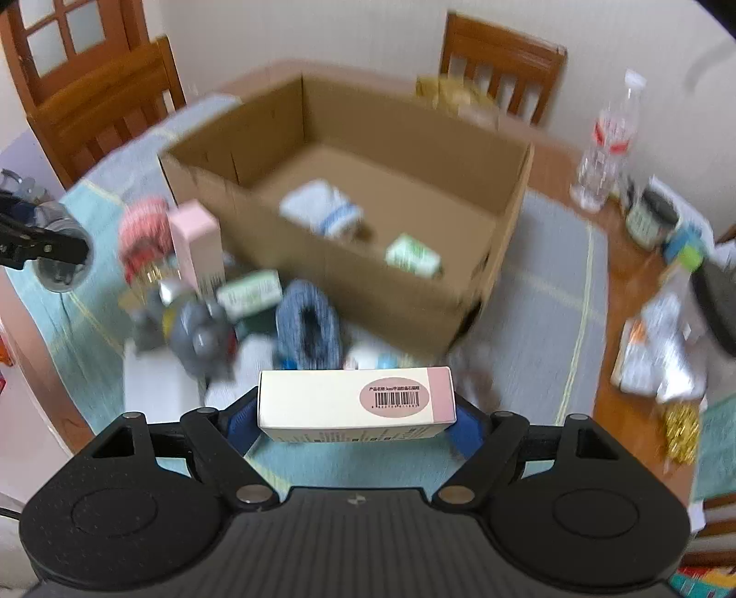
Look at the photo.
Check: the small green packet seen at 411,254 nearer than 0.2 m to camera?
no

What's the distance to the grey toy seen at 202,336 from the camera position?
19.7 cm

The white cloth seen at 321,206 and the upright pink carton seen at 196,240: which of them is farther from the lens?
the white cloth

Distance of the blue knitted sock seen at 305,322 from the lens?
20.9 cm

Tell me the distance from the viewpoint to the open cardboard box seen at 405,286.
19.6 cm

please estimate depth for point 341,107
35.4 cm

